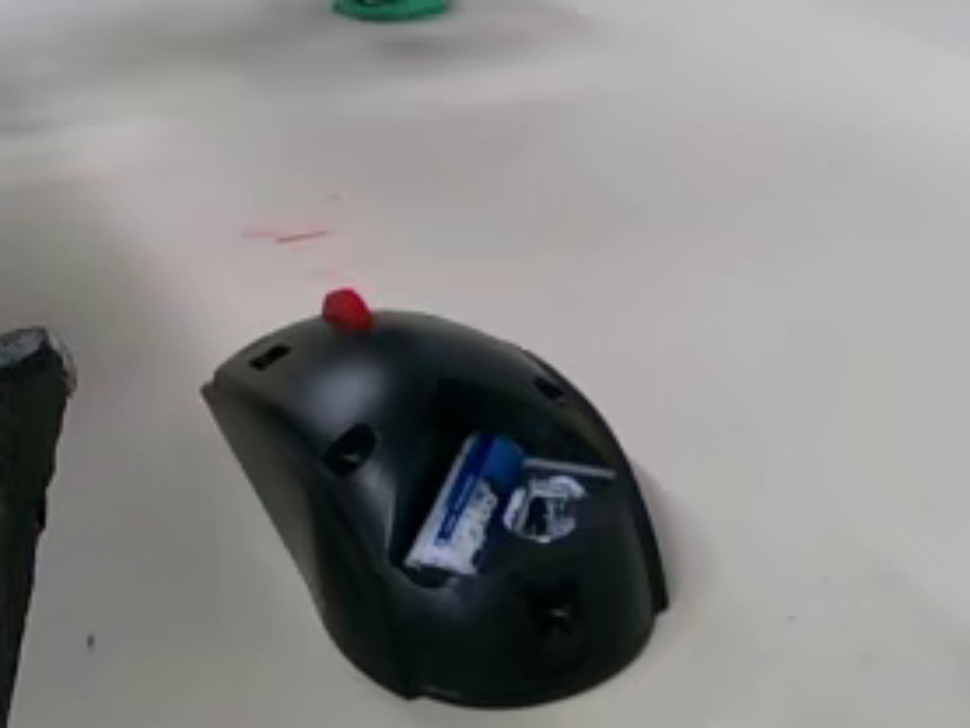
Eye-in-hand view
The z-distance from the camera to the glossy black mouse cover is 0.227 m.
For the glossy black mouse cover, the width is 0.059 m.
